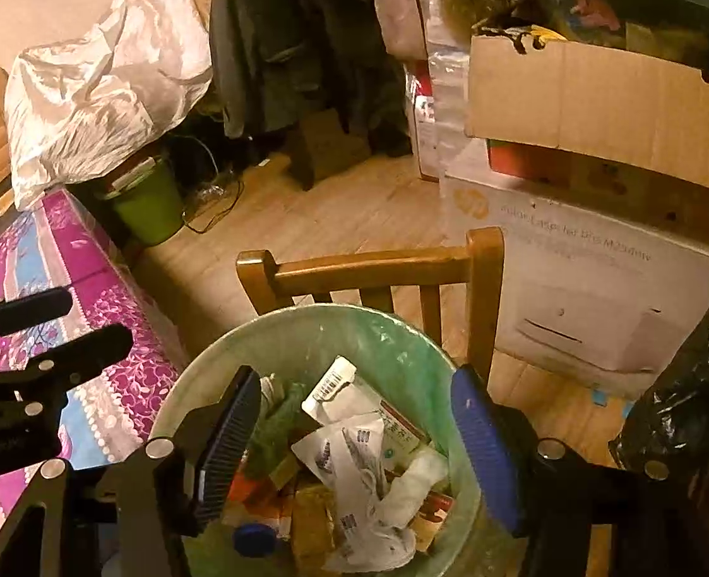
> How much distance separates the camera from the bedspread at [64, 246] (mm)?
552 millimetres.
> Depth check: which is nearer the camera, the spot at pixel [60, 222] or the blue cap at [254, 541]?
The blue cap at [254, 541].
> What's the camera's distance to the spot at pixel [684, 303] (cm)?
43.4 centimetres.
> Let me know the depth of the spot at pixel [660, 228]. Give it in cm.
41.1 centimetres.
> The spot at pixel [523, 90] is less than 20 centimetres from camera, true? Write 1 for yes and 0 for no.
0
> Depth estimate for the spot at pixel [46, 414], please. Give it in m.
0.093 metres.
